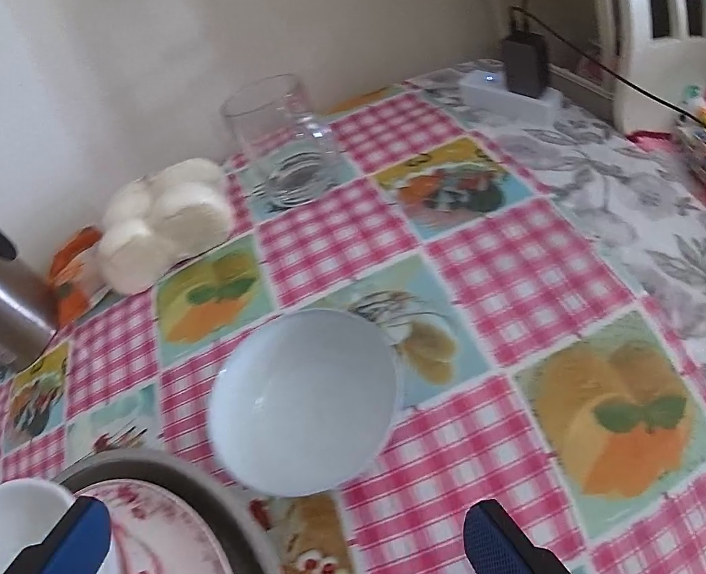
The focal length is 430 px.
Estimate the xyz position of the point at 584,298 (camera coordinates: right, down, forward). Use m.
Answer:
(0.167, 0.000, 0.275)

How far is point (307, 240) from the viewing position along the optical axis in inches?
14.95

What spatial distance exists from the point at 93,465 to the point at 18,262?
0.335 meters

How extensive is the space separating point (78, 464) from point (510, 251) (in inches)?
13.73

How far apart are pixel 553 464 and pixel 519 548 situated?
162 mm

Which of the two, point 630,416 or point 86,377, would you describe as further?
point 86,377

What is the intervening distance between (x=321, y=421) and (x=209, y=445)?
0.097 metres

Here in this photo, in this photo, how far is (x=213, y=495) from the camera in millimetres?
195

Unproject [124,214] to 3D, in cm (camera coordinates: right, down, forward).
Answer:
(-22.9, -8.4, 39.2)

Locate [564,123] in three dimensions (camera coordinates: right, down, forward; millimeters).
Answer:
(237, -191, 410)

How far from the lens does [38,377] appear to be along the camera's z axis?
1.271ft

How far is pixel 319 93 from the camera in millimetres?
561

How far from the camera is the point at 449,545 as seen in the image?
0.200 meters

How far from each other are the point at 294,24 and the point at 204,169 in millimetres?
254

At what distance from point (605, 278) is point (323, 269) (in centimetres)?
22.4

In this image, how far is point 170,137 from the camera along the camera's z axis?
52.4cm

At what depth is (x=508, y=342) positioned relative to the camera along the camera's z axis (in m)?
0.271

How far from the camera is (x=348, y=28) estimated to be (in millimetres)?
513

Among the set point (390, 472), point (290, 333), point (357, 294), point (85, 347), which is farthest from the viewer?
point (85, 347)

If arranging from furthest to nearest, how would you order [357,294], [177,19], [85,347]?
[177,19] > [85,347] > [357,294]

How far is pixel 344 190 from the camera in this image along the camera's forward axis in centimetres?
41.8

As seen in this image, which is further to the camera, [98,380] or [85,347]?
[85,347]

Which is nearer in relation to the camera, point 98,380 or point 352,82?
point 98,380
